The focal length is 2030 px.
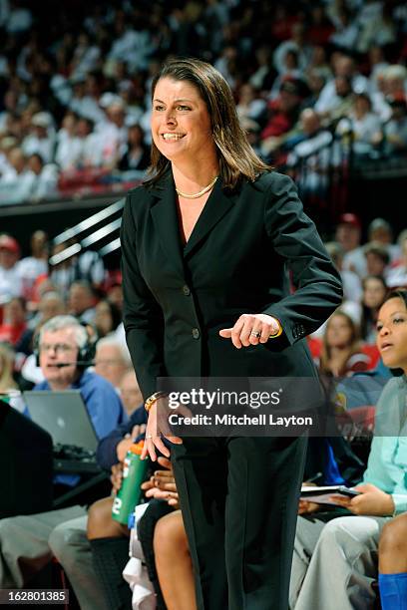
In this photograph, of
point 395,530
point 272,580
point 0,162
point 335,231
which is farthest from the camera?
point 0,162

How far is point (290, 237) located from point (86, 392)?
4.29 meters

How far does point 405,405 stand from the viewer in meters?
5.85

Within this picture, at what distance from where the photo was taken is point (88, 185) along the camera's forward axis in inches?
854

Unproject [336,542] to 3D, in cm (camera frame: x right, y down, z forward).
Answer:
(38, 68, 580)

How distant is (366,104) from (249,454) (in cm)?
1323

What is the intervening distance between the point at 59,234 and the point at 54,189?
2.56 ft

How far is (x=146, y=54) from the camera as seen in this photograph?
25.3 meters

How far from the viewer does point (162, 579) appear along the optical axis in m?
5.75

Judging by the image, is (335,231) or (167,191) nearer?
(167,191)

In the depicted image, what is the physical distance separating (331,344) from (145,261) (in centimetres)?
612

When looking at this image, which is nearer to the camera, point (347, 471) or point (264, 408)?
point (264, 408)

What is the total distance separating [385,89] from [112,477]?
11.0 meters

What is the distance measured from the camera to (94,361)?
28.4 ft

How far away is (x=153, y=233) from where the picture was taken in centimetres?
438

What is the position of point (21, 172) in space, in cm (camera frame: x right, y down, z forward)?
(-212, -154, 2359)

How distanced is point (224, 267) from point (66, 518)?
132 inches

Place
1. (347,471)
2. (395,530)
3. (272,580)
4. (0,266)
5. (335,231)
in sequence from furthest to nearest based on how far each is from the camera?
(0,266) > (335,231) > (347,471) > (395,530) > (272,580)

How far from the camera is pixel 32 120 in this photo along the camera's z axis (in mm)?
24922

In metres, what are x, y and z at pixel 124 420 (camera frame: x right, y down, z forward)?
(-0.33, 0.48, 8.38)

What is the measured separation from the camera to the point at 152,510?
623 cm

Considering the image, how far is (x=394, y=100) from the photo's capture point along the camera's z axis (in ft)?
54.5

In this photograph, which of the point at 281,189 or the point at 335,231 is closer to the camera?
the point at 281,189
